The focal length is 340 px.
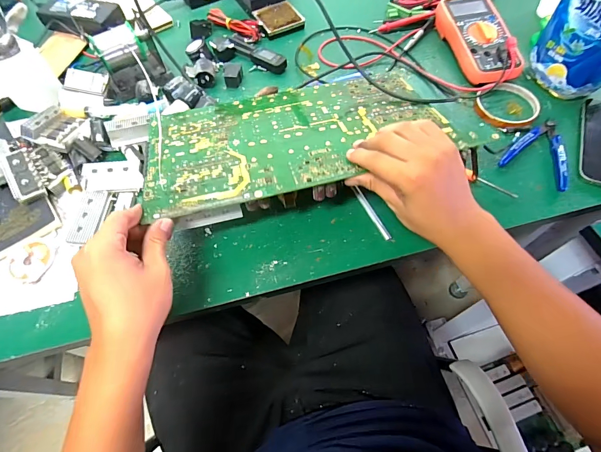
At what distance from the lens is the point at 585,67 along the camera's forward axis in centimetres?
44.2

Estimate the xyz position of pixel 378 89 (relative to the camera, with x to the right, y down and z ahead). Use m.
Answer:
(0.102, -0.179, 0.449)

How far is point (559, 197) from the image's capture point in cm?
41.0

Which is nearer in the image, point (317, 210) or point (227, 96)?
point (317, 210)

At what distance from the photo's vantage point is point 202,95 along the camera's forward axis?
47.9cm

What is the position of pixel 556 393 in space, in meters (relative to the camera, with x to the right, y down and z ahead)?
(0.231, 0.151, 0.309)

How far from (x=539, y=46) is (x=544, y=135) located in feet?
0.46

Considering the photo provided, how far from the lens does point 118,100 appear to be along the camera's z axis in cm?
51.5

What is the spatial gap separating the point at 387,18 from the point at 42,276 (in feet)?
2.11

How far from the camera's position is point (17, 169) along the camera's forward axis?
0.41 m

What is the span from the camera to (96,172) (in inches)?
16.48

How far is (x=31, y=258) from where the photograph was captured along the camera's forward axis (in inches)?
14.98

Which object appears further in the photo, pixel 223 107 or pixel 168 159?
pixel 223 107

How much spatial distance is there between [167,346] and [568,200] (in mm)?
588

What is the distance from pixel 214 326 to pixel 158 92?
369 millimetres

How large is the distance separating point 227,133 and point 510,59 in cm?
41.3

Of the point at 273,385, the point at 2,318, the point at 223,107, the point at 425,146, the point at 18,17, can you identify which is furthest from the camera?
the point at 18,17

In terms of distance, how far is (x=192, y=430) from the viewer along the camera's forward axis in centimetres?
49.5

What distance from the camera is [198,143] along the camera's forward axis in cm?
40.4

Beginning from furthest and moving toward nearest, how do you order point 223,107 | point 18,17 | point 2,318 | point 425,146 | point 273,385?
point 18,17 > point 273,385 > point 223,107 > point 2,318 > point 425,146

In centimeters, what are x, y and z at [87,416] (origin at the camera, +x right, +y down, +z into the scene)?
(-15.8, 14.1, 25.4)

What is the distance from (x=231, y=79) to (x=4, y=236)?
353mm

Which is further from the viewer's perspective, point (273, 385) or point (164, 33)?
point (164, 33)
